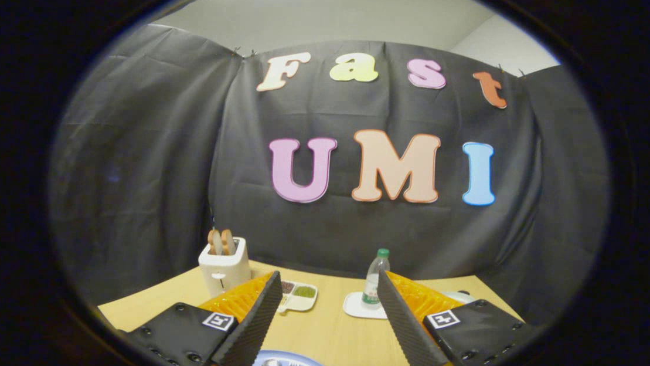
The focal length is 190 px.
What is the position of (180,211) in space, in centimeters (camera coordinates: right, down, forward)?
(-72.4, 14.3, 75.3)

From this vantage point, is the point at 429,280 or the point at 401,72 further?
the point at 401,72

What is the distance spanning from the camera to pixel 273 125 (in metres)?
0.850

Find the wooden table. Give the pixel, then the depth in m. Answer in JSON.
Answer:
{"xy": [341, 336], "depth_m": 0.303}

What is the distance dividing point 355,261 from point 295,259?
0.267 meters

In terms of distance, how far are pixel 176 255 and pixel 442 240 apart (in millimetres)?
1235

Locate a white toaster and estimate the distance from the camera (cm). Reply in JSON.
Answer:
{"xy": [224, 270], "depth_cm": 40.4}

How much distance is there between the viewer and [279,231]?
805mm

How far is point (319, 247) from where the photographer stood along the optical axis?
29.72 inches

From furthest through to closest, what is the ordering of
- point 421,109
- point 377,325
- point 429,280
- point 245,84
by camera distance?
point 245,84
point 421,109
point 429,280
point 377,325

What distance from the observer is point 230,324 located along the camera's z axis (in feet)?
0.174

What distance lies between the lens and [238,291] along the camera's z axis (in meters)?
0.096

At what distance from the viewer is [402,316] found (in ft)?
0.234

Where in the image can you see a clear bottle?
(374,280)

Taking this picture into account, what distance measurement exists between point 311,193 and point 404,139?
0.451 metres

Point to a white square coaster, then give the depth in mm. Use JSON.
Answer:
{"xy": [359, 307], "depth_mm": 428}

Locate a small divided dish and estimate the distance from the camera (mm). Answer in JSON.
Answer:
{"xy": [297, 295], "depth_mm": 474}

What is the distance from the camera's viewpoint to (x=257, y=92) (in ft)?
2.952

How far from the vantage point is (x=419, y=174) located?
2.221 ft

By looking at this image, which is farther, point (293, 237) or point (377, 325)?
point (293, 237)

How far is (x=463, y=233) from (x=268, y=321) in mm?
801

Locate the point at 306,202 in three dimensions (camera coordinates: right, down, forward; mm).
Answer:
(-75, 88, 780)
